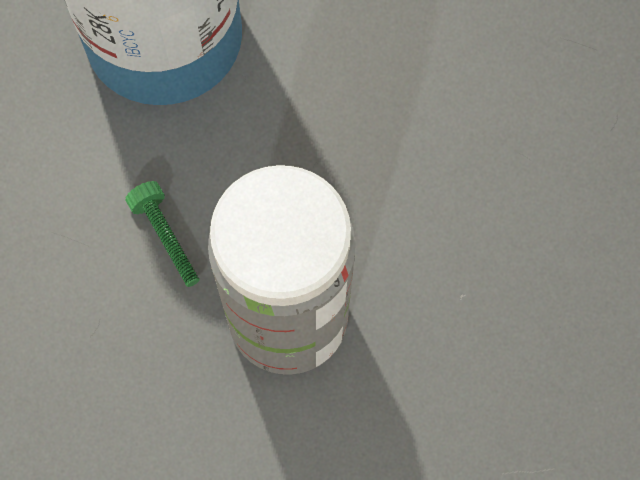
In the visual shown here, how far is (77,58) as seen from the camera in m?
0.634

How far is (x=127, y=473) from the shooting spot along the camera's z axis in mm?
563

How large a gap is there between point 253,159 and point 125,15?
0.116 metres

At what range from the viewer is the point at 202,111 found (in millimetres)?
624

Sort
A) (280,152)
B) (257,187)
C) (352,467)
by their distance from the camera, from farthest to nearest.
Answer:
(280,152), (352,467), (257,187)

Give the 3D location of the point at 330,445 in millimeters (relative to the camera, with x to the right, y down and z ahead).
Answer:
(5, 102, 567)

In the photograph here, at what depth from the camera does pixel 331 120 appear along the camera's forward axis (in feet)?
2.044

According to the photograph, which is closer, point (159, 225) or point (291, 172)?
point (291, 172)

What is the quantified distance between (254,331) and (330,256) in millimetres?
68

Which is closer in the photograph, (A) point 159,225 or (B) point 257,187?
(B) point 257,187

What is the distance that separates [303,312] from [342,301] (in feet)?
0.117

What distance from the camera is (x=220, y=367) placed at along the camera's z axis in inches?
22.81

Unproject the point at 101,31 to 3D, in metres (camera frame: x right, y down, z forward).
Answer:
(-0.106, -0.101, 0.556)

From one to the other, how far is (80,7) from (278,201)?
16.1 centimetres

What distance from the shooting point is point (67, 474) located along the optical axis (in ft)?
1.845

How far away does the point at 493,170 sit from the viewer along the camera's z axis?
2.015ft

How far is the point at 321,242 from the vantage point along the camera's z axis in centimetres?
45.3
